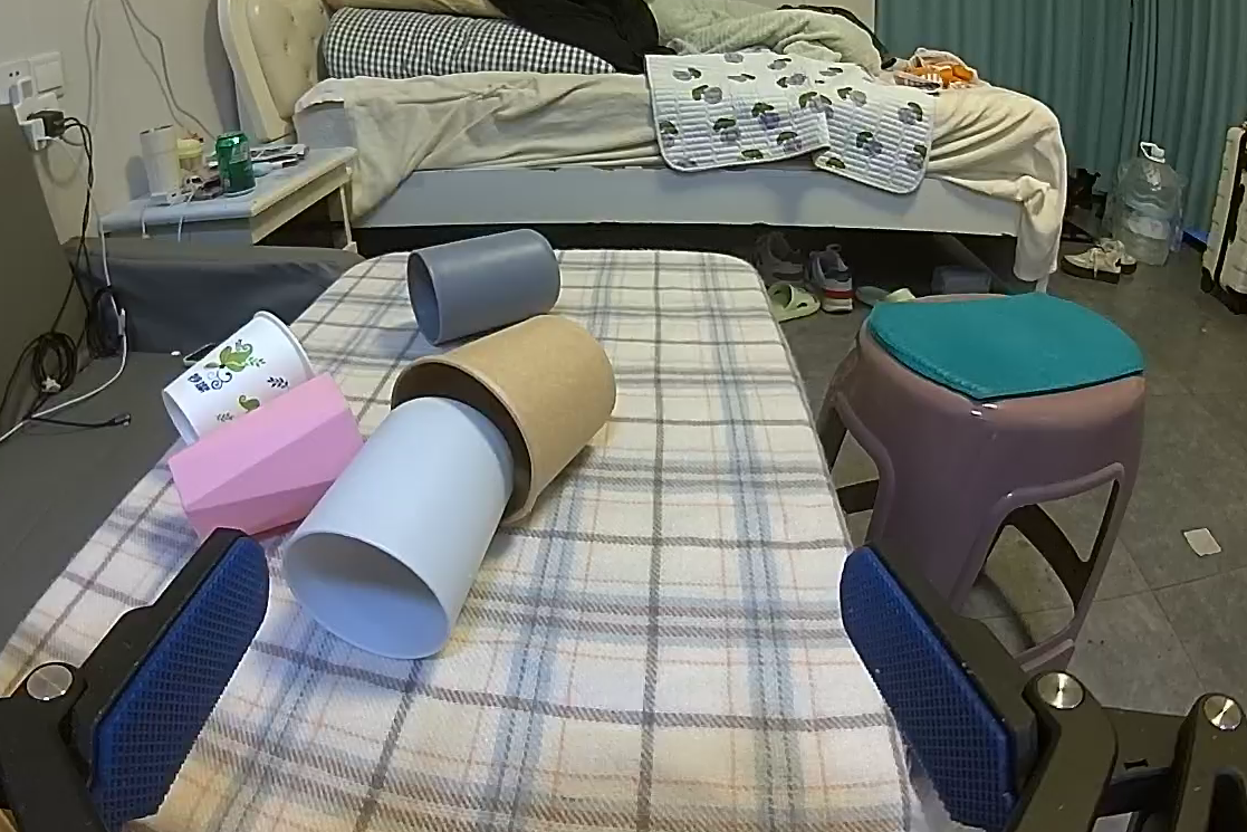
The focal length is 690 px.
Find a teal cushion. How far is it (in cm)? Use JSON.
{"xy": [999, 372], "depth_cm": 50.6}
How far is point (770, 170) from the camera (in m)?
1.484
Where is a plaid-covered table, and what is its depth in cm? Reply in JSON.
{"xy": [648, 658], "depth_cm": 25.0}
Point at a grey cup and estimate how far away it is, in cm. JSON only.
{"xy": [483, 279], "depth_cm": 49.0}
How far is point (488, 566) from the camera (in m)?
0.302
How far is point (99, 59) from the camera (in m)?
1.075
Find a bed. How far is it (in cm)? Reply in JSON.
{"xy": [521, 199], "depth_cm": 157.2}
